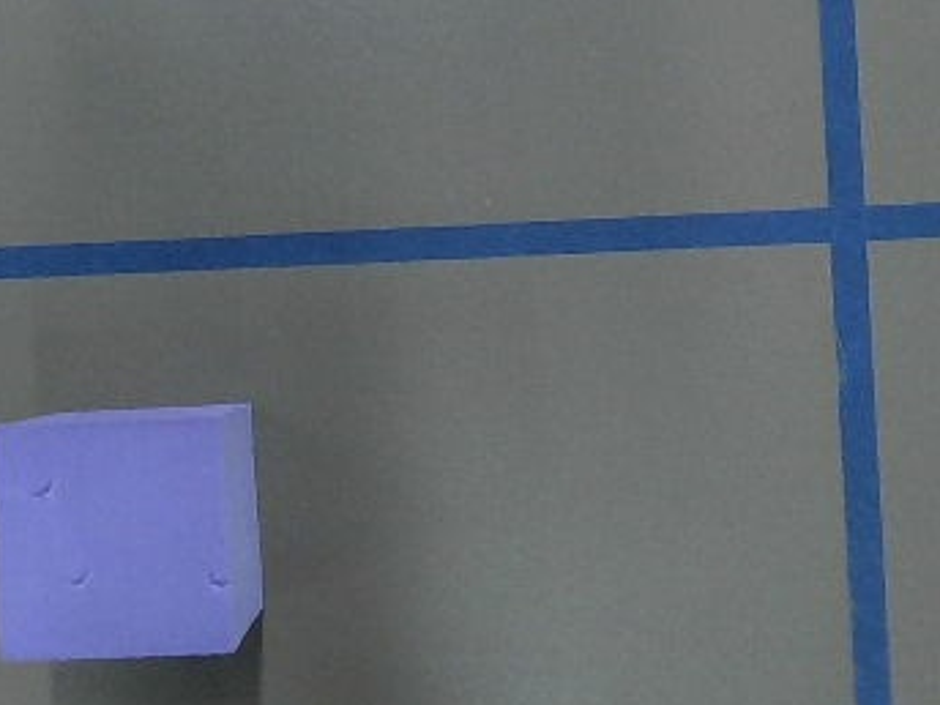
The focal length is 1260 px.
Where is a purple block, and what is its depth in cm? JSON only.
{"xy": [121, 506], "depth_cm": 32.3}
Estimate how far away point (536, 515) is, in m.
0.370
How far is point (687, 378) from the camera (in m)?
0.368
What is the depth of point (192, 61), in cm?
38.7
